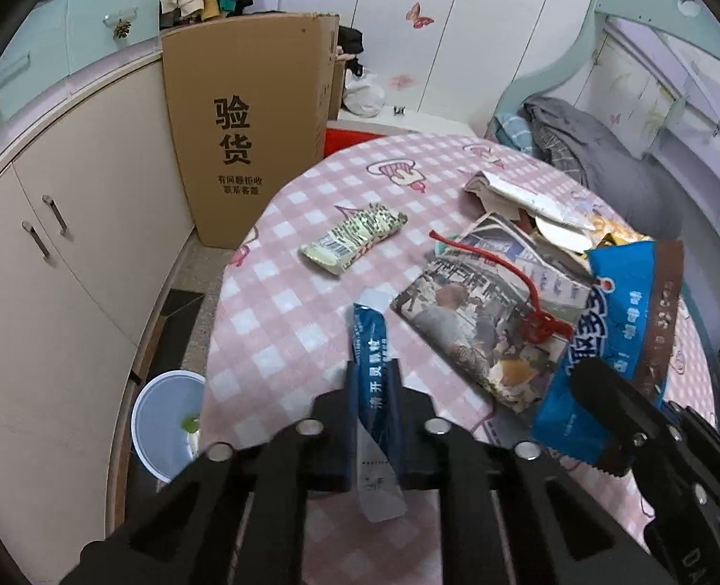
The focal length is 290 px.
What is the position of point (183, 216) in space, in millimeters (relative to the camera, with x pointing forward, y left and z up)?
(893, 636, 273)

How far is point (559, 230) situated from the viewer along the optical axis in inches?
7.20

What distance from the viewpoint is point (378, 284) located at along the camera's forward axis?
0.537 ft

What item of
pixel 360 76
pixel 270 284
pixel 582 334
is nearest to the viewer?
pixel 582 334

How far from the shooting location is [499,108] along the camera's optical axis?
3.703 feet

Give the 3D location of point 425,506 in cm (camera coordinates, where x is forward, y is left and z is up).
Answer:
(9.8, -2.7, -9.1)

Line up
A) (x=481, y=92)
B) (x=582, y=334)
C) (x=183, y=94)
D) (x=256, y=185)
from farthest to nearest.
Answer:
(x=481, y=92)
(x=256, y=185)
(x=183, y=94)
(x=582, y=334)

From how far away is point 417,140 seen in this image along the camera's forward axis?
289mm

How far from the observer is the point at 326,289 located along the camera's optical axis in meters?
0.157

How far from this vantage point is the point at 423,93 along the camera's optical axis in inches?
45.19

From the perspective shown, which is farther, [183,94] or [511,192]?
[183,94]

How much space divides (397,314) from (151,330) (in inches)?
37.82

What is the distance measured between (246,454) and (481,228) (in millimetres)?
169

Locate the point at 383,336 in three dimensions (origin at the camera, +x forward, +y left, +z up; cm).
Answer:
(13.0, -1.1, -2.0)

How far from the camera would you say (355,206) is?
7.97 inches

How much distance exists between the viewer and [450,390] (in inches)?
5.23

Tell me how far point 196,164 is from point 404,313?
904mm

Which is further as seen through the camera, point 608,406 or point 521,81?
point 521,81

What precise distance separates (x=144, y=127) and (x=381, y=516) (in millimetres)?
910

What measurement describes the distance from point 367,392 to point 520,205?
175 millimetres

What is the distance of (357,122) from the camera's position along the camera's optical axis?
101.8 cm

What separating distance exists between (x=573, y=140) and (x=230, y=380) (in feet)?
4.122

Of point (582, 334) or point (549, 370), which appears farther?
point (549, 370)
